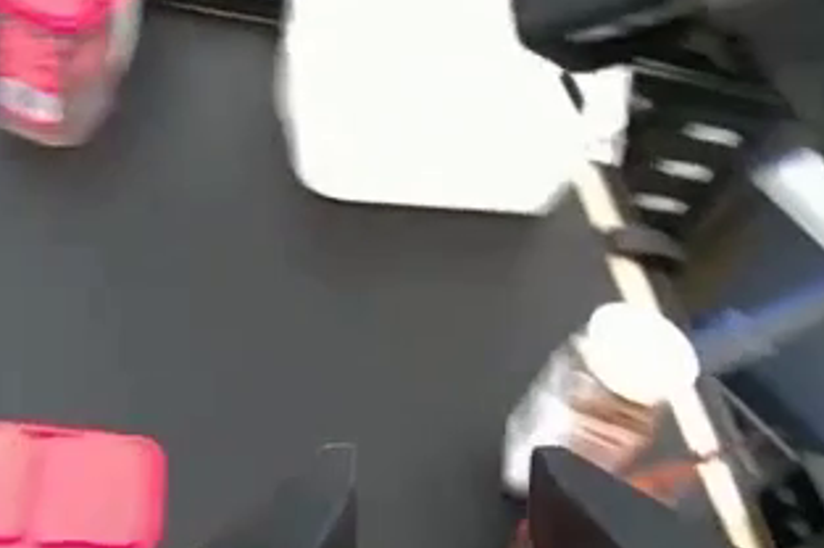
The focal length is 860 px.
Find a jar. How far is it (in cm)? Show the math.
Position in the image: (588, 409)
Edges: (542, 370), (643, 447)
Span in the image = √((643 - 542)² + (447 - 370)²) = 127 px
Actual span ≈ 5.6 cm
Depth = focal length · actual span / span in the image = 860 · 5.6 / 127 = 37.9 cm
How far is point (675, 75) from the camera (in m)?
0.75
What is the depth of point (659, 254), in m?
0.59
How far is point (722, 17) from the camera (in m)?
0.19
